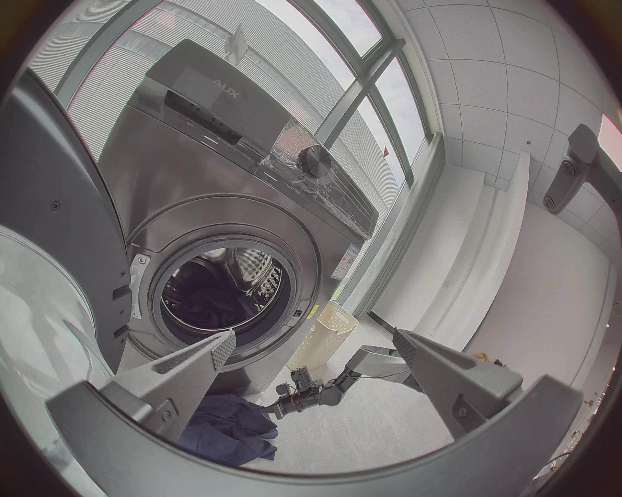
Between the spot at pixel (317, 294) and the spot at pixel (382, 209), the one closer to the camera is the spot at pixel (317, 294).
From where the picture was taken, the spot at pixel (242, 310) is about 0.533 m away.
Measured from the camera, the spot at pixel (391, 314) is 2.181 m away.
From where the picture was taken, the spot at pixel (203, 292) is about 0.470 m away.
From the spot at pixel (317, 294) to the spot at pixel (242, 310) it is 0.279 m.
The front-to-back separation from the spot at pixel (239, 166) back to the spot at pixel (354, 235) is 0.217 m.
